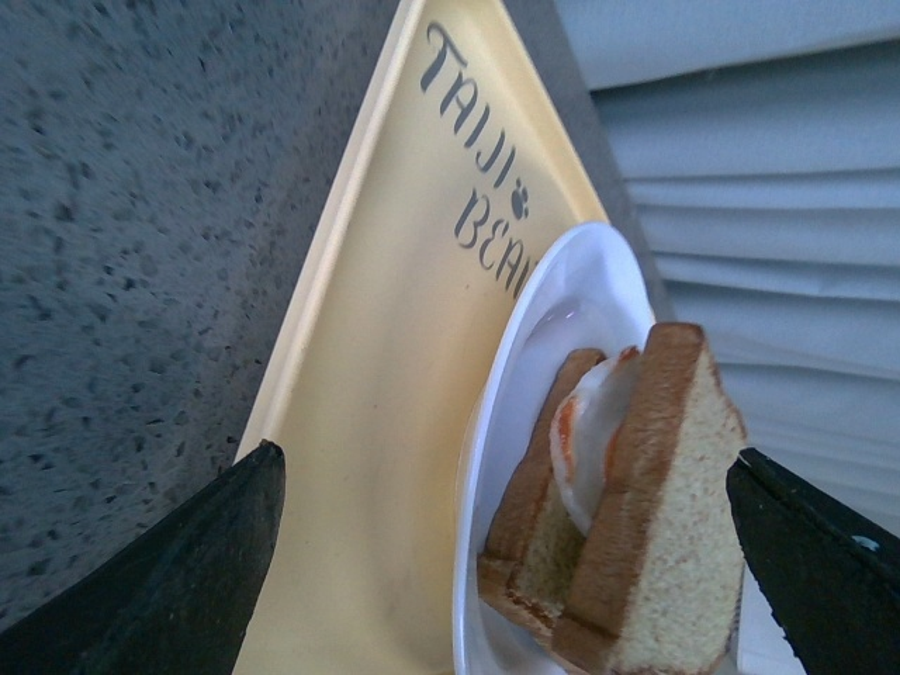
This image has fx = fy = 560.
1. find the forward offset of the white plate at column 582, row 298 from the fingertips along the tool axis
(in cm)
14.0
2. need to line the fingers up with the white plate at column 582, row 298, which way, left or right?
right
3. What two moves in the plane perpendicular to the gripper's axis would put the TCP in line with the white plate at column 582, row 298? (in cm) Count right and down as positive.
(4.8, 3.3)
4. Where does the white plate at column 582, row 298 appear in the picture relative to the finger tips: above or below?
above
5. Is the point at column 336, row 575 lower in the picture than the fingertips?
yes
